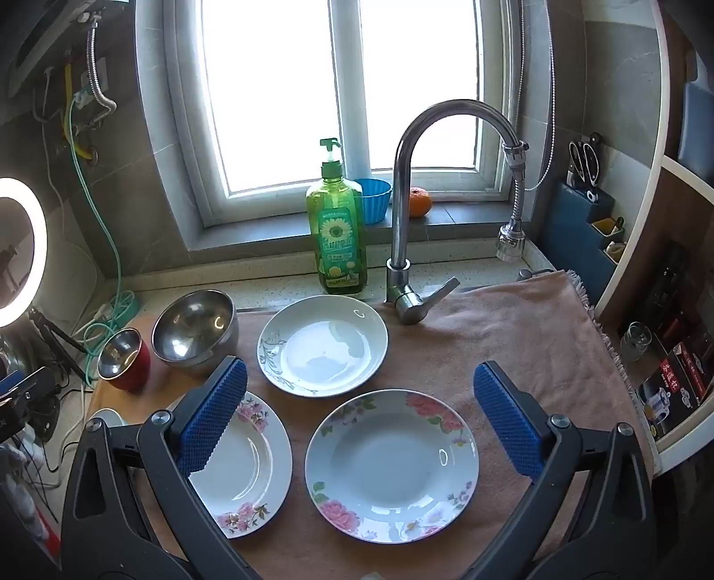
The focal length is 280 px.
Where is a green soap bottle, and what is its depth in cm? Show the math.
Pixel: (335, 212)
Edge pixels: (308, 218), (363, 214)
Span in pixels = √((363 − 308)² + (218 − 214)²) = 55 px
Actual span ≈ 8.8 cm
Depth = focal length × actual span / span in pixels = 280 × 8.8 / 55 = 44.8 cm
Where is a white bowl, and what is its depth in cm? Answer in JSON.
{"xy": [323, 345], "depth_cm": 39.0}
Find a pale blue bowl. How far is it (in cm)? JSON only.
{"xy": [370, 188], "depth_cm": 58.9}
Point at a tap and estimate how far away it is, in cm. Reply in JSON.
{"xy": [410, 307], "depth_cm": 38.7}
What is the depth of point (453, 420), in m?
0.26
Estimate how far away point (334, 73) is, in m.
0.45
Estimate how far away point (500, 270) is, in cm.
55.1
